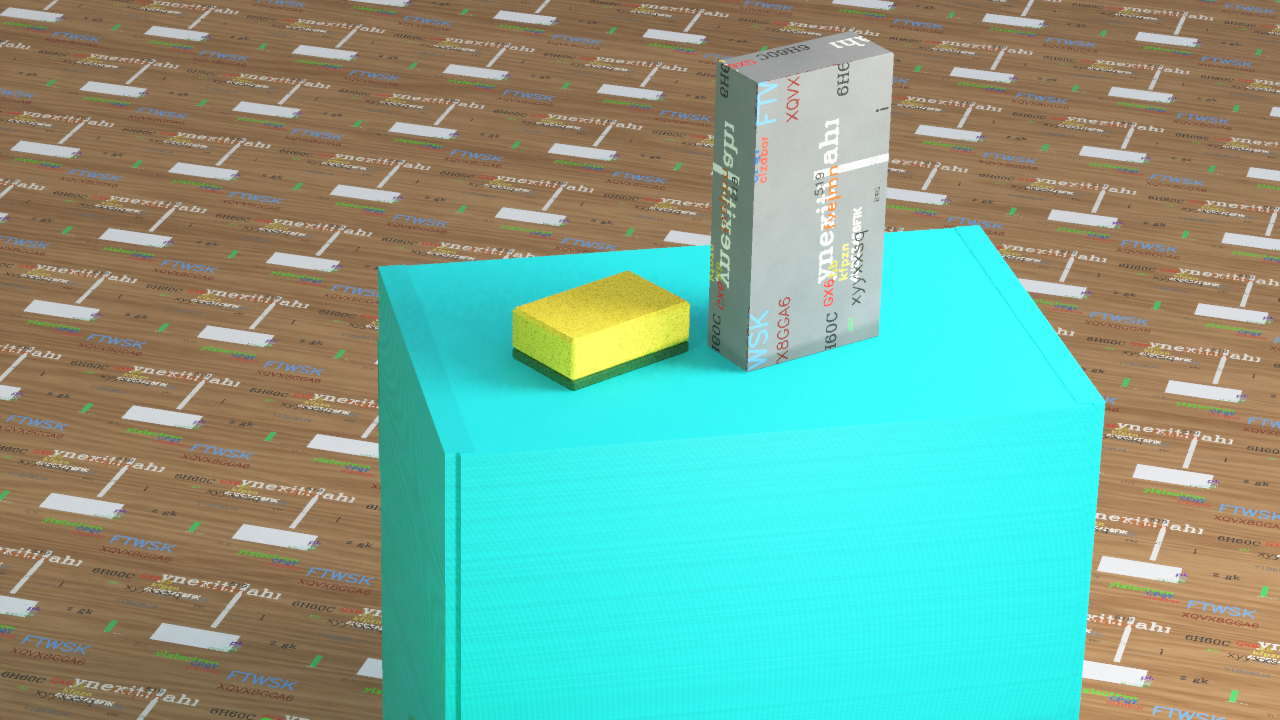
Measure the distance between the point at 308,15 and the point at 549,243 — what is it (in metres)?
0.624

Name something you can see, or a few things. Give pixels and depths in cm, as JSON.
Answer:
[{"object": "box", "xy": [798, 199], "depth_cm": 210.3}]

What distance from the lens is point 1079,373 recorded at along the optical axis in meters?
2.139

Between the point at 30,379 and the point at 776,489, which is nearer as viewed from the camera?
the point at 776,489

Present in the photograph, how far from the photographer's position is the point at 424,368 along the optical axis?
2.128 metres

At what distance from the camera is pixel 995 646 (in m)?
2.160

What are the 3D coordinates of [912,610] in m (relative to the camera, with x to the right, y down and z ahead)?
(0.154, 0.142, 2.137)

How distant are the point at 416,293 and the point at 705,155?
142.9 cm

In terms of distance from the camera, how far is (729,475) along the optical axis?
2074mm

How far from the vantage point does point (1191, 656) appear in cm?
279.2

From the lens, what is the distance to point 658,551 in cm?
208.5

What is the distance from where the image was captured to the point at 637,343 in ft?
6.971

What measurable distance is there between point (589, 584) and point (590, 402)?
0.101 metres

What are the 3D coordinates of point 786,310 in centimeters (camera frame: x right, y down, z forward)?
(8.3, -2.8, 213.0)

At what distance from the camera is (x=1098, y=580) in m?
2.892

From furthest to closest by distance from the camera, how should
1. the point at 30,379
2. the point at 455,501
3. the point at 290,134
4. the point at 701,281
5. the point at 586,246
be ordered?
the point at 290,134, the point at 586,246, the point at 30,379, the point at 701,281, the point at 455,501

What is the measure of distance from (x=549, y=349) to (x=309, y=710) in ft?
2.185

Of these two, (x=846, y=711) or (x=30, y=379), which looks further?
(x=30, y=379)
